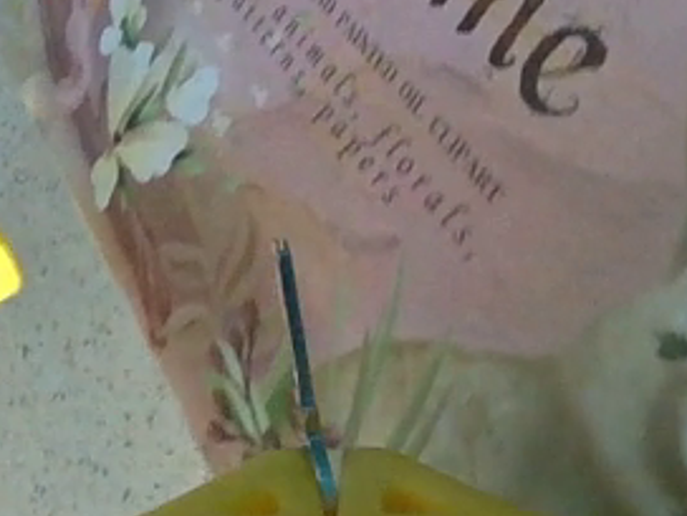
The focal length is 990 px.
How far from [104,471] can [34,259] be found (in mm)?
81

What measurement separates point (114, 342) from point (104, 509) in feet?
0.160

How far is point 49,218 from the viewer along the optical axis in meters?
0.335

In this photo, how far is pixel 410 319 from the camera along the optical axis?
0.379 feet

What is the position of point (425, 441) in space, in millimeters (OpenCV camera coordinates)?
(9, 20, 113)

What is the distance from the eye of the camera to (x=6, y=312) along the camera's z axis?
1.153ft

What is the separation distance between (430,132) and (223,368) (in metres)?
0.046

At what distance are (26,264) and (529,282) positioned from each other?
0.272 meters

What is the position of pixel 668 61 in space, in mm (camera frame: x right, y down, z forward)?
(31, -19, 94)

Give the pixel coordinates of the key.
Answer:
[301, 368]

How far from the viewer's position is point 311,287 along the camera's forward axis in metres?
0.126

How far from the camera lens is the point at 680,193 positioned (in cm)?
9.3

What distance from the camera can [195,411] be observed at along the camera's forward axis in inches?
5.55

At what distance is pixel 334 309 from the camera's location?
0.123 metres

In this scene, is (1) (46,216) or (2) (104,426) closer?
(2) (104,426)

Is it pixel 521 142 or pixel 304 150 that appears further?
pixel 304 150

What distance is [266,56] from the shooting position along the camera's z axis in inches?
5.31

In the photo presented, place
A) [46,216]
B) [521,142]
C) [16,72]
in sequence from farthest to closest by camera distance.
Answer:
[46,216] > [16,72] > [521,142]
